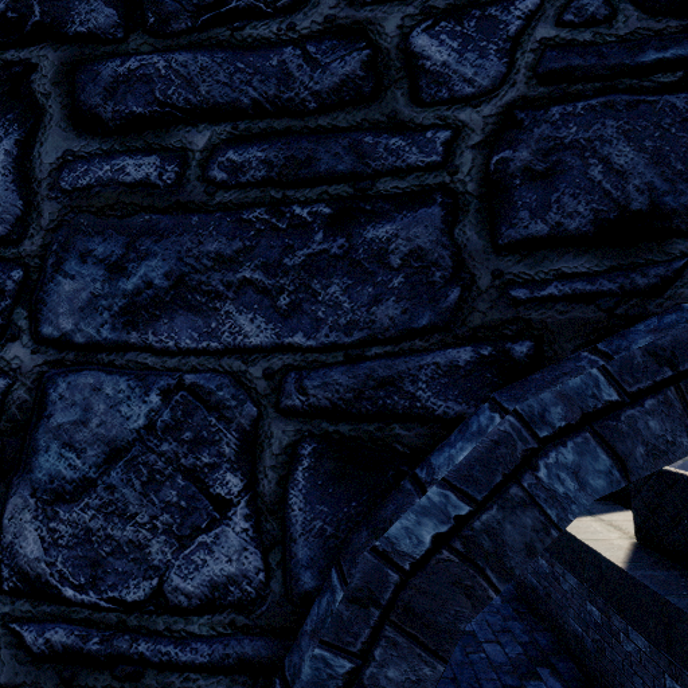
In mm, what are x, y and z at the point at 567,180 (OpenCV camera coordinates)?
(633, -469, 1259)

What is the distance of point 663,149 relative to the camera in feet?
4.14

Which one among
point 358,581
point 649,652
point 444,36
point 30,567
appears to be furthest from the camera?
point 649,652

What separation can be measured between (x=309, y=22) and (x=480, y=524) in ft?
5.02

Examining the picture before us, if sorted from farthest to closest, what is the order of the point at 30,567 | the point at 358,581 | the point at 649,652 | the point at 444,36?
the point at 649,652 > the point at 444,36 > the point at 30,567 > the point at 358,581

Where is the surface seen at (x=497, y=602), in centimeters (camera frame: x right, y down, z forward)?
(251, 427, 751)

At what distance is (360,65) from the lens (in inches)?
51.0

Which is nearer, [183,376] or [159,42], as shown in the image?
[183,376]

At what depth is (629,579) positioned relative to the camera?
15.5ft

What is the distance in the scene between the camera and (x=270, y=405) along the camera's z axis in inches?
47.8

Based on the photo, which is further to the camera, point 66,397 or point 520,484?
point 66,397

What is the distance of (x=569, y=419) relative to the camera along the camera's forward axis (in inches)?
43.7

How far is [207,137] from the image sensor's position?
1281mm

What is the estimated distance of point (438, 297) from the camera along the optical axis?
1235 mm

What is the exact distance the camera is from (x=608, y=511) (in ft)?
22.2

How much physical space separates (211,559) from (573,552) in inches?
240

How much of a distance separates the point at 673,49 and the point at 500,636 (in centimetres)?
745

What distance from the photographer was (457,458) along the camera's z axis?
1.11 m

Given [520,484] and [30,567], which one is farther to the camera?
[30,567]

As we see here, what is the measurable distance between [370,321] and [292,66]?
84 cm

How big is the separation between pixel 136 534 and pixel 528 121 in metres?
1.63

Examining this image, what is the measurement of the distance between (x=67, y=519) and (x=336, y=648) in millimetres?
811

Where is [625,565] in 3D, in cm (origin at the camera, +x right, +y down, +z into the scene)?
(298, 235, 493)
